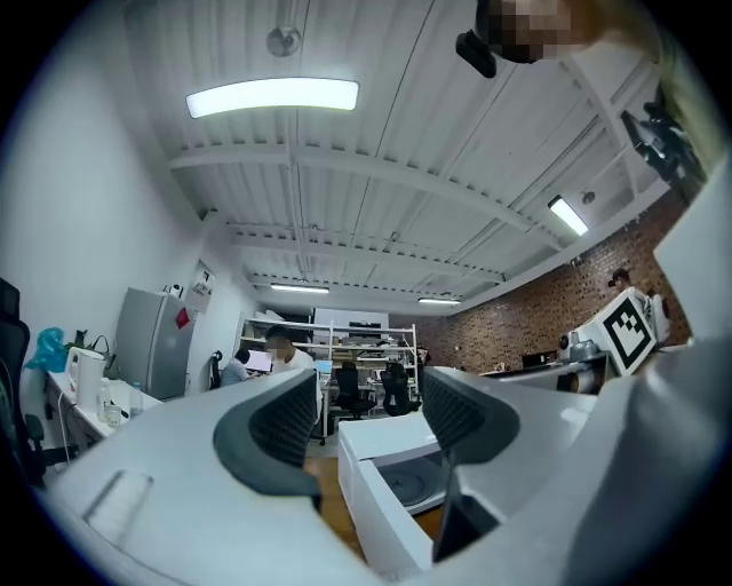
Q: depth check: the spot at (461, 175) vs the spot at (470, 222), which is farther
Reply in plain English.
A: Probably the spot at (470, 222).
